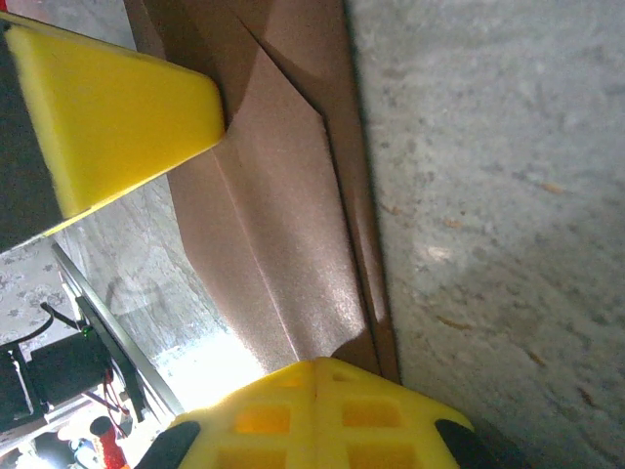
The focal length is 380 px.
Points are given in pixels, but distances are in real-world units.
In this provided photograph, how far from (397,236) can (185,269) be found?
111mm

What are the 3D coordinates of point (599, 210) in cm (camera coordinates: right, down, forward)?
(3.2, -0.3, 4.2)

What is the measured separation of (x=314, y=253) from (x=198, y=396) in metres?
0.154

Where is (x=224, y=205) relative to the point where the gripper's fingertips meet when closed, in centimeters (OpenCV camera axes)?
(-2.6, -4.4, 1.5)

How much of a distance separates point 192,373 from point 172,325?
0.026m

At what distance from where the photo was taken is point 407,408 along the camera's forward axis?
67 millimetres

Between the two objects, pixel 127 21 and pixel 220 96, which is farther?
pixel 127 21

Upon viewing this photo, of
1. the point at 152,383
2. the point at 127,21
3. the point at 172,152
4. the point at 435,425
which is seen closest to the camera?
the point at 435,425

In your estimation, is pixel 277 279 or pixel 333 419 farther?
pixel 277 279

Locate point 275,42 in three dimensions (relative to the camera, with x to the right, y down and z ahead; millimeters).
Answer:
(-7, -36, 70)

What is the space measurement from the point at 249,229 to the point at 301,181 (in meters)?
0.027

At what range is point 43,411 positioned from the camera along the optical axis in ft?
1.197

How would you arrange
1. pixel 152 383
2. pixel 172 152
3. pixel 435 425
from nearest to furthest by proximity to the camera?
pixel 435 425 < pixel 172 152 < pixel 152 383

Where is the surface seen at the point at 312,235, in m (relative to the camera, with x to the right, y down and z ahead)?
(0.000, 0.000, 0.078)

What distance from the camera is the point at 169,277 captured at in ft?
0.564

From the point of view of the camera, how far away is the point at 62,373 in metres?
0.378

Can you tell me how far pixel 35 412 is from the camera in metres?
0.356

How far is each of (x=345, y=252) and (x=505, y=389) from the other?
0.112 feet

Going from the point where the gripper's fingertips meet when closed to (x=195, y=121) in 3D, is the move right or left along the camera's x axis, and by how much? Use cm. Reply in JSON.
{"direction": "left", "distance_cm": 2.8}

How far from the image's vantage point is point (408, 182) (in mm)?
60

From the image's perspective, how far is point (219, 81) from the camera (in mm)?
89

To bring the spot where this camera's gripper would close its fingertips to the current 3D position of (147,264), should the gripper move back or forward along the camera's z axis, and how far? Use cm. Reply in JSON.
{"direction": "forward", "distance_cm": 10.1}

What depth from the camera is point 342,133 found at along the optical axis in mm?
65

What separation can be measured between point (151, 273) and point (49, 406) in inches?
11.63

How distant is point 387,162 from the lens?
0.062 m

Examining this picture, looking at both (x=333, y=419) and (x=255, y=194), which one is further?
(x=255, y=194)

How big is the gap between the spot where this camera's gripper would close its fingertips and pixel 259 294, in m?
0.029
